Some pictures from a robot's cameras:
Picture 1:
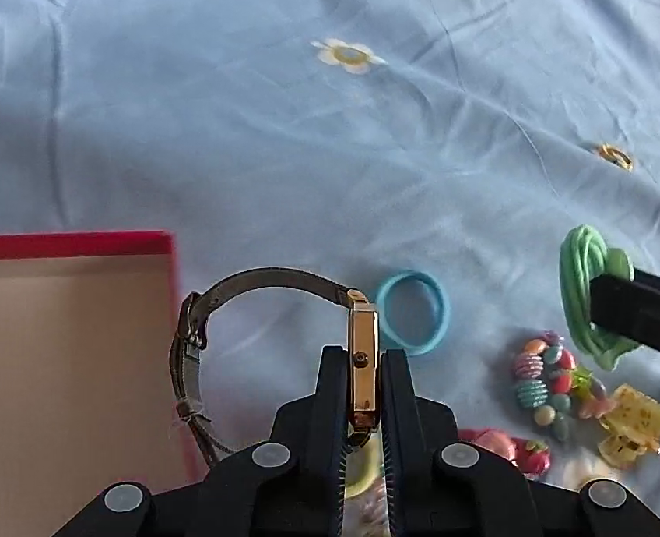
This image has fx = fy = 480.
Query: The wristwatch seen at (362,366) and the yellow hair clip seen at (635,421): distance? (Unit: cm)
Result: My estimate is 15.7 centimeters.
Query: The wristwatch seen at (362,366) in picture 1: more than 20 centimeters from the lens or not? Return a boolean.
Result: False
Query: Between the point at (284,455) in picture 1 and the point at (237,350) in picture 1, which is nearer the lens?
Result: The point at (284,455) in picture 1 is nearer the lens.
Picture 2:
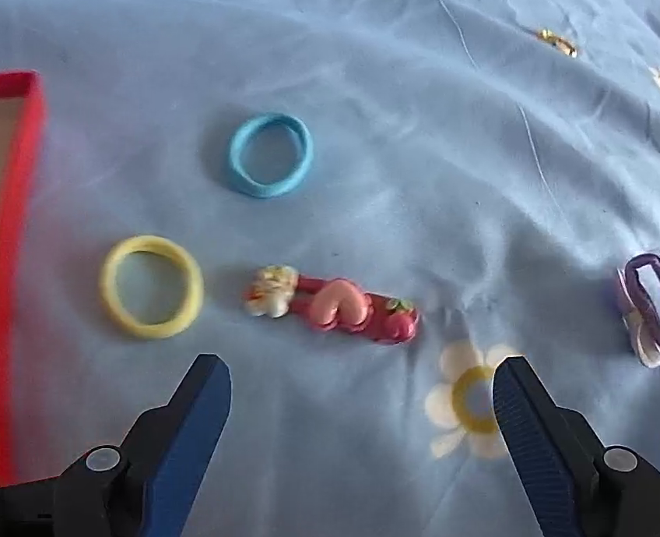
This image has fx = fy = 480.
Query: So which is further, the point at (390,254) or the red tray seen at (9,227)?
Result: Probably the point at (390,254).
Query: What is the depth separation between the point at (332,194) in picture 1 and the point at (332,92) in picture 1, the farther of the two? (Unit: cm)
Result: 4.4 centimeters farther.
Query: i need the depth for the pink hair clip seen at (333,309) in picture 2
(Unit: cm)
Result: I'd say 16.2 centimeters.
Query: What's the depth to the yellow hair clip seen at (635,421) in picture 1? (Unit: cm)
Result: Depth: 18.2 centimeters.
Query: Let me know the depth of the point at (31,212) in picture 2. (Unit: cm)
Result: Roughly 16.8 centimeters from the viewpoint.
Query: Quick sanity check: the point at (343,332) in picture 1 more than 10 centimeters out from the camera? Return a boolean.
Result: True
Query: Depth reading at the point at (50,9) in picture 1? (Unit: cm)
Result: The camera is 26.3 centimeters from the point at (50,9) in picture 1.
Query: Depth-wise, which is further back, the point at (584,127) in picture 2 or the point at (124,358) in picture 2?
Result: I think the point at (584,127) in picture 2.
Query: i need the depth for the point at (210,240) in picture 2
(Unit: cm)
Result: 17.8 centimeters or so.
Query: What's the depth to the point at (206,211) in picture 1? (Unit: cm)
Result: It's 23.0 centimeters away.
